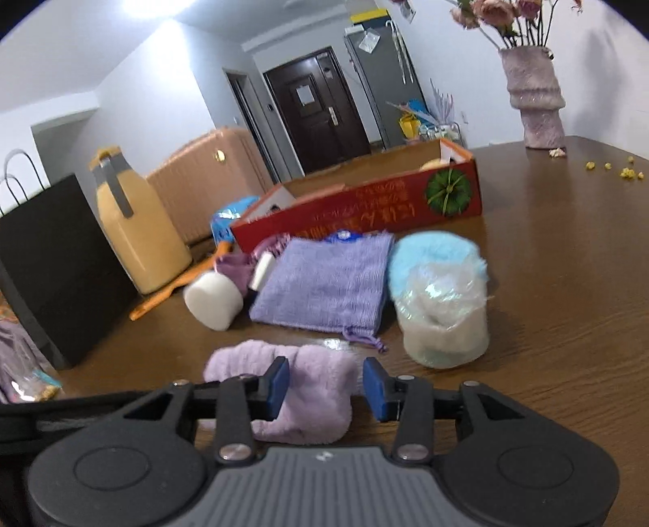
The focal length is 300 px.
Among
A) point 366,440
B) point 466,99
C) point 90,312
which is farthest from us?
point 466,99

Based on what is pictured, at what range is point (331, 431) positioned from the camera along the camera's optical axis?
132 mm

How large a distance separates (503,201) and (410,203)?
134 mm

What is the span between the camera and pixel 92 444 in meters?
0.045

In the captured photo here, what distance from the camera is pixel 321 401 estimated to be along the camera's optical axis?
0.135 meters

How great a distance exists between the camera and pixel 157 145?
2.523m

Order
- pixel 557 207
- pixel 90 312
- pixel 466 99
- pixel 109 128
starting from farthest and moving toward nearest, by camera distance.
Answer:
pixel 109 128
pixel 466 99
pixel 90 312
pixel 557 207

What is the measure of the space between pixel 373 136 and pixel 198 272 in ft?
14.990

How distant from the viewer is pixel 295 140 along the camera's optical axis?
444.6cm

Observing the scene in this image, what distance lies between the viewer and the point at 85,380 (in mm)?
339

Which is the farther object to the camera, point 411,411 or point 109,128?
point 109,128

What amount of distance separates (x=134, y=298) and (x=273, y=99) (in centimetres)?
471.4

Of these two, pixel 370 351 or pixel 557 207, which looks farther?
pixel 557 207

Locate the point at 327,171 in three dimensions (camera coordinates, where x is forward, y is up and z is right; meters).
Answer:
(0.536, 0.227, 0.001)

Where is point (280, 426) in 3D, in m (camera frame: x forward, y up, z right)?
(0.135, -0.065, -0.023)

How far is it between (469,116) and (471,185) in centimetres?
164.0

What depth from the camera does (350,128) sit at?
4.240m

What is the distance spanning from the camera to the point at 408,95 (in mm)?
2449

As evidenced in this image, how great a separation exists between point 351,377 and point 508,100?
1.358 meters

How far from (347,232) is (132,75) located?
353.2 centimetres

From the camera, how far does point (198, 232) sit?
2.312ft

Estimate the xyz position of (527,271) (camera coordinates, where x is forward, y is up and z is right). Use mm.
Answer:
(212, 17, 168)

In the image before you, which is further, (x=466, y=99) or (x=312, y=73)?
(x=312, y=73)
